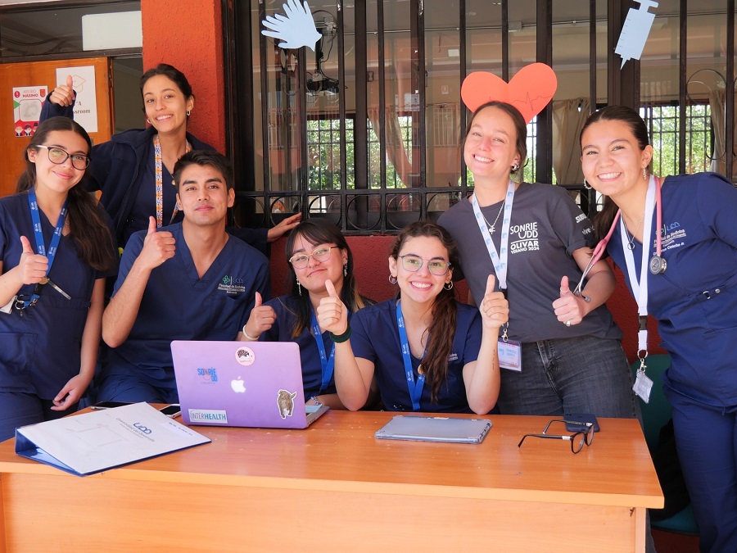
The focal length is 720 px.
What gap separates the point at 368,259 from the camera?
3177 mm

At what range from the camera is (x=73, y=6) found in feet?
13.6

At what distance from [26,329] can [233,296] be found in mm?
712

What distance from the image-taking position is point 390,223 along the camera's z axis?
319cm

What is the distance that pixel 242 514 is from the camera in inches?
64.6

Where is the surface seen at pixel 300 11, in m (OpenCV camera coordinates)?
(-0.30, -1.18, 3.23)

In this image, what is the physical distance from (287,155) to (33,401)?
4.99 ft

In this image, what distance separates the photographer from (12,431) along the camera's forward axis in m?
2.45

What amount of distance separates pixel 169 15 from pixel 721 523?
2872mm

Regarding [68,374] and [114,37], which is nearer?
[68,374]

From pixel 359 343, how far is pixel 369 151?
128 cm

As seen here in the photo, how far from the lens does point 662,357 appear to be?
271cm

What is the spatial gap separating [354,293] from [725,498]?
1325 millimetres

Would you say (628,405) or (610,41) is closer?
(628,405)

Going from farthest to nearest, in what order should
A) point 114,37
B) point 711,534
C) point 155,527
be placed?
point 114,37
point 711,534
point 155,527

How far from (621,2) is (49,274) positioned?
2454 millimetres

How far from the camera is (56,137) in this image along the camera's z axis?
2.51 meters

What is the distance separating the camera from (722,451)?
2.04m

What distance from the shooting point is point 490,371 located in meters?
2.05

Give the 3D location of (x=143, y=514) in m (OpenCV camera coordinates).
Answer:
(-0.53, 0.56, 1.71)

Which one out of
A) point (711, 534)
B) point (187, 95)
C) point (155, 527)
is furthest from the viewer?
point (187, 95)

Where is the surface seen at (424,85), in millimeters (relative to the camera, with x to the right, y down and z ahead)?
(244, -828, 3140)
